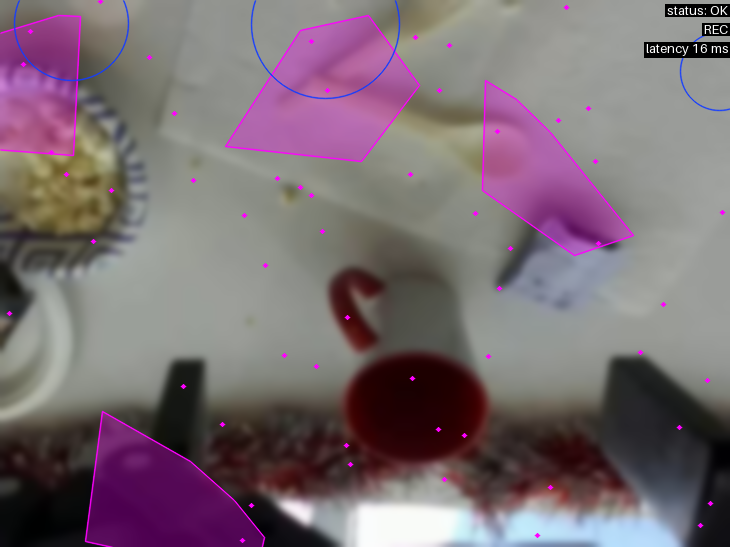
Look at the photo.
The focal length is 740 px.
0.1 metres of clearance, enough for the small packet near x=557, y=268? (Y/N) Y
